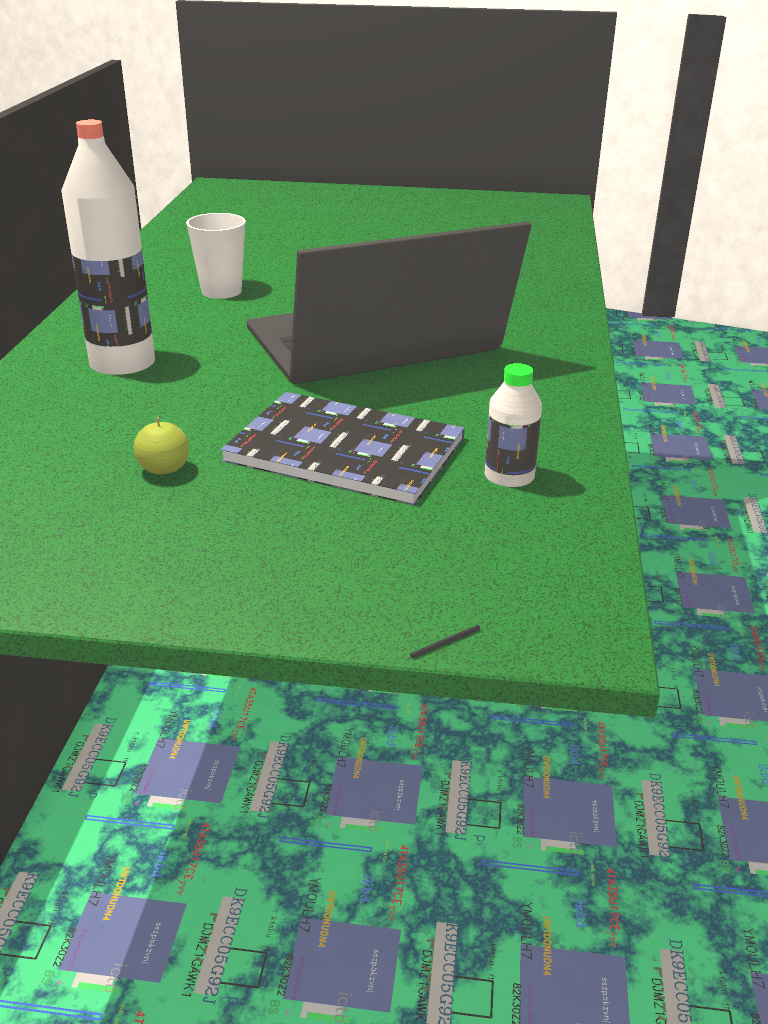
> Give me the direct distance from the bottle at (513,429) to the cup at (218,252). (Unit: m) Number only.
0.67
> depth of the bottle at (513,429)
(Unit: m) Number only.
1.09
> how far is it the point at (380,258) to the book at (346,447)
(Unit: m) Number only.
0.25
> how far the point at (673,60) from the point at (275,44)
(Unit: m) Number only.
2.10
